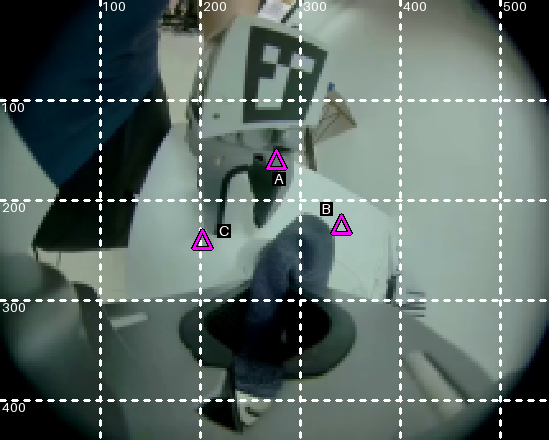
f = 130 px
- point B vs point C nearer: point C
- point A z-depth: 13.1 centimeters
